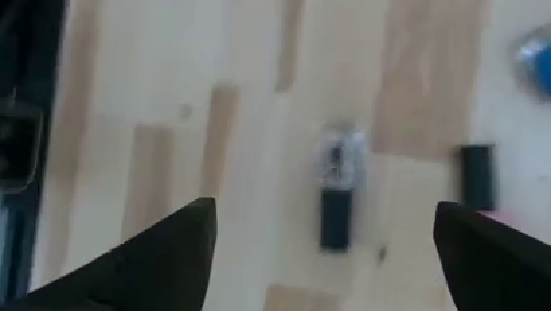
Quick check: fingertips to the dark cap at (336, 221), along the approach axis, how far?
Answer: ~9 centimeters
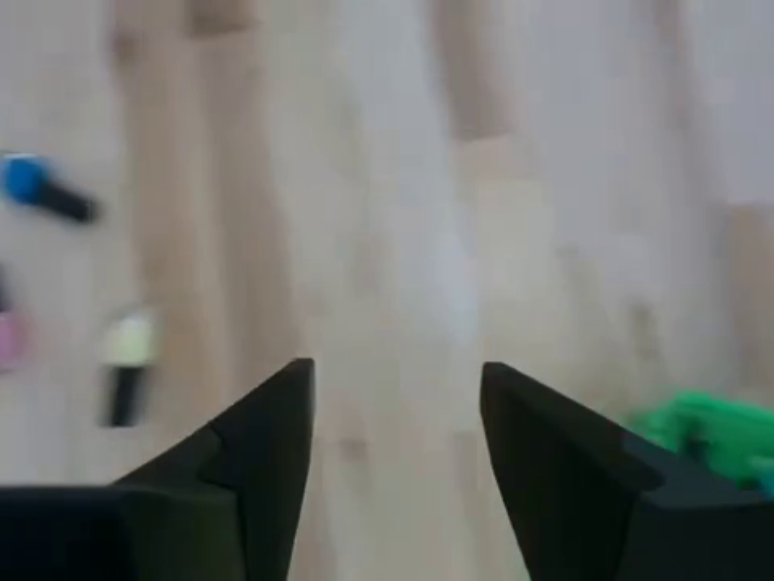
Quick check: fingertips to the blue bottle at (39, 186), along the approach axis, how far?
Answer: ~18 centimeters
